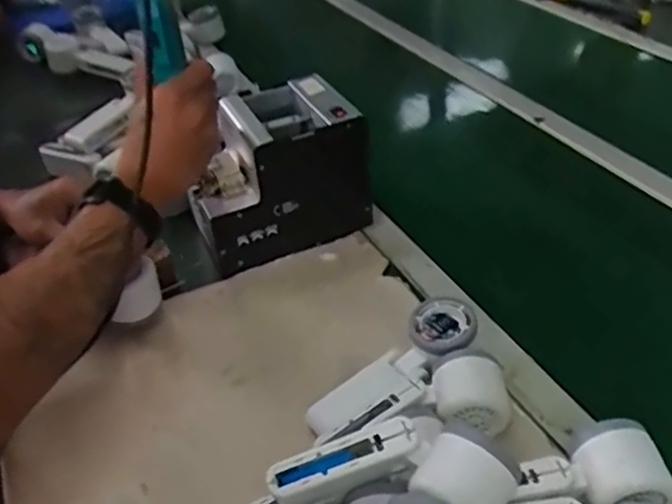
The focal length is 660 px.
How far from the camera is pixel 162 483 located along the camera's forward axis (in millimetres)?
508

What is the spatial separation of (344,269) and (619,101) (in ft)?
5.584

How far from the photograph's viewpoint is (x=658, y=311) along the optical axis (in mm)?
1232

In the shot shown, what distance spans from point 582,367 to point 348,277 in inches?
31.50

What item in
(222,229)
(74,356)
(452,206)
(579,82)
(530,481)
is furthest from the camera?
(579,82)

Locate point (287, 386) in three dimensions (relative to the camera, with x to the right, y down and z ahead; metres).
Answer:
(-0.043, 0.118, 0.581)

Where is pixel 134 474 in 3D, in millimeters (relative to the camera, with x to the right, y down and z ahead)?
(-157, 173, 512)

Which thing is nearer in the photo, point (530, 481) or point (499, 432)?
point (530, 481)

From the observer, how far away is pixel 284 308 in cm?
64.8

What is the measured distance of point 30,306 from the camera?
47.7 centimetres

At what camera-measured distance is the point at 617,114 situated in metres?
2.078

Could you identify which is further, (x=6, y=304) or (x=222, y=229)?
(x=222, y=229)

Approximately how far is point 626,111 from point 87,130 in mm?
1814

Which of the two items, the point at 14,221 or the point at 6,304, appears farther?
the point at 14,221

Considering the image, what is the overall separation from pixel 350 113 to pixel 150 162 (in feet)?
0.712

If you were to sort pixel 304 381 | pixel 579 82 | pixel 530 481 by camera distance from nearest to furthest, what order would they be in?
pixel 530 481 < pixel 304 381 < pixel 579 82

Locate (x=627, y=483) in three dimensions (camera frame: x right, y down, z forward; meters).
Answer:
(0.193, 0.154, 0.438)

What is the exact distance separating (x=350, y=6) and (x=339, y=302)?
0.945 m

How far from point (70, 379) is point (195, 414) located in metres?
0.111

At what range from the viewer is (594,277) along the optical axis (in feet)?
4.046

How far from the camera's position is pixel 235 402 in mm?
565

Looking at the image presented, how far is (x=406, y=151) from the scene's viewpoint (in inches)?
61.50

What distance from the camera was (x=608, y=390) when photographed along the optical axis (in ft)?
4.289
